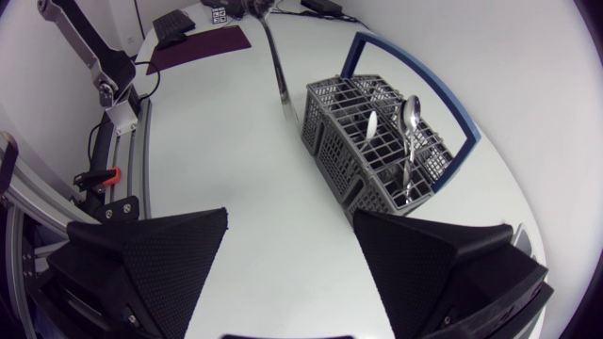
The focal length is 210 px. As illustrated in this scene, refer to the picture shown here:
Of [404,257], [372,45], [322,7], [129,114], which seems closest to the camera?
[404,257]

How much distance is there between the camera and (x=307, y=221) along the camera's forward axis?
307 mm

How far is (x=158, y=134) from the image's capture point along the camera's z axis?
0.383 meters

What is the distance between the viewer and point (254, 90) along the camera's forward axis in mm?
472

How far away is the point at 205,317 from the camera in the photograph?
0.211 metres

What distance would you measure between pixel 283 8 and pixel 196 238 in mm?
1172

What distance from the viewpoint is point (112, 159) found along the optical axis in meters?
0.293

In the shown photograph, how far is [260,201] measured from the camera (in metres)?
0.320

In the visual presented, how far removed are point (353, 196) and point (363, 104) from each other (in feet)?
0.421

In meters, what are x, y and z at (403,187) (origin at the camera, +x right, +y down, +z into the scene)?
(0.121, 0.032, 0.210)

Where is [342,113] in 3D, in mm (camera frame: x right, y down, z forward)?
(66, -60, 275)

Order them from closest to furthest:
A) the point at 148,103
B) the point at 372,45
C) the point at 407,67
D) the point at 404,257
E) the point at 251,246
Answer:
the point at 404,257
the point at 251,246
the point at 148,103
the point at 407,67
the point at 372,45

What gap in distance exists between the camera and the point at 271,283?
0.251 meters

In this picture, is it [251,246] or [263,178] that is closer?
[251,246]

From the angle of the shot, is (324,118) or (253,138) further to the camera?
(253,138)

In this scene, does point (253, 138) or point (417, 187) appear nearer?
point (417, 187)

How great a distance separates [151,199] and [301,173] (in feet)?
0.863

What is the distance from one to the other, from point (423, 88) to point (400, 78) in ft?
0.270

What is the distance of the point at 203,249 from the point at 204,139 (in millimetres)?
336

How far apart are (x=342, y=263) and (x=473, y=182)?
1.237ft

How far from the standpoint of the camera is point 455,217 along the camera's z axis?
317 millimetres

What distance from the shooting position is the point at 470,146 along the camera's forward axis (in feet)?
0.501

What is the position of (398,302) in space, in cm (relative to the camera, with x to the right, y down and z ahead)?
(4.3, 5.9, 6.5)
